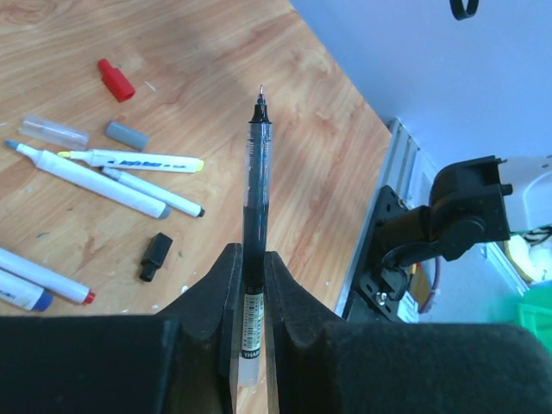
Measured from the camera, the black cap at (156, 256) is 248 mm away.
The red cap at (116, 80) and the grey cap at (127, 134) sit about 47 mm from each other.
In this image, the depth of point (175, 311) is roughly 81 mm.
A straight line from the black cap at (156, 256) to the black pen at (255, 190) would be 140 mm long.
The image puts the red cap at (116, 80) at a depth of 282 mm.
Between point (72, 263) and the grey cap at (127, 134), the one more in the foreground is point (72, 263).
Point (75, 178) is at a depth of 235 mm.
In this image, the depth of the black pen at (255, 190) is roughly 135 mm.
